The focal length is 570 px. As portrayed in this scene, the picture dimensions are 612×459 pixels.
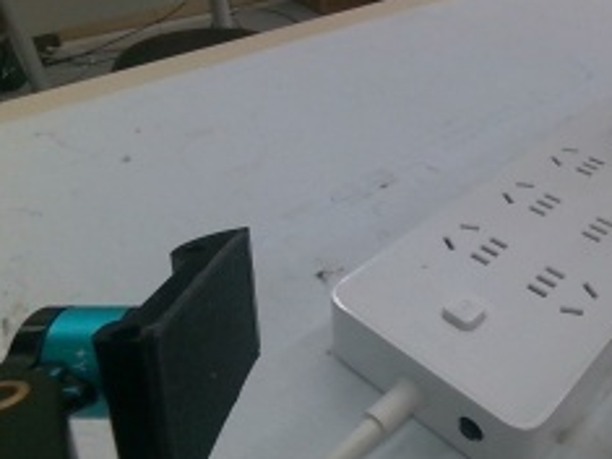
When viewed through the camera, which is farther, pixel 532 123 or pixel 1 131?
pixel 1 131

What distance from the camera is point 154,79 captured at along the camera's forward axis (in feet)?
1.43

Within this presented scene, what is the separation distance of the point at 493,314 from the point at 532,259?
0.04 m

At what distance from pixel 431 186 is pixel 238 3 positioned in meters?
2.52

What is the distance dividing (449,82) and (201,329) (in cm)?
35.8

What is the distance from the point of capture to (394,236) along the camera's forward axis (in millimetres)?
269

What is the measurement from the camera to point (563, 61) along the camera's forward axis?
1.380ft

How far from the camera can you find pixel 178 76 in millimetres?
435

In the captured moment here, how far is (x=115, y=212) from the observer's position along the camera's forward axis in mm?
304

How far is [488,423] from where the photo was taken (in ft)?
0.52

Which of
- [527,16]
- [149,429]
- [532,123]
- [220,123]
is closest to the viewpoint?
[149,429]

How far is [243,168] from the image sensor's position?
12.93 inches

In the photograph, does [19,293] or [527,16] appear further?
[527,16]

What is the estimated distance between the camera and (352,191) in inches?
11.86

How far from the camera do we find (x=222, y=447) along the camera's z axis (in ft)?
0.62

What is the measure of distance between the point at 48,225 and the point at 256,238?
103 mm

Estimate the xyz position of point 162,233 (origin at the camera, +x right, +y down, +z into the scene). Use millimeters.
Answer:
(-67, 2, 287)

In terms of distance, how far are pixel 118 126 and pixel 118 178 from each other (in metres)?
0.06

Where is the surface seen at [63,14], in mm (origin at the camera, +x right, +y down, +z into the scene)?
(-634, -573, 1671)

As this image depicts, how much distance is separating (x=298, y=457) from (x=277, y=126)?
22.8 cm

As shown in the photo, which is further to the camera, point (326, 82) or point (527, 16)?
point (527, 16)

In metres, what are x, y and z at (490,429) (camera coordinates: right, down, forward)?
(0.055, 0.059, 0.159)

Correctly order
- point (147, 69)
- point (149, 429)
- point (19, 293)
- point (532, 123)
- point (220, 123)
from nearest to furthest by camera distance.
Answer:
1. point (149, 429)
2. point (19, 293)
3. point (532, 123)
4. point (220, 123)
5. point (147, 69)
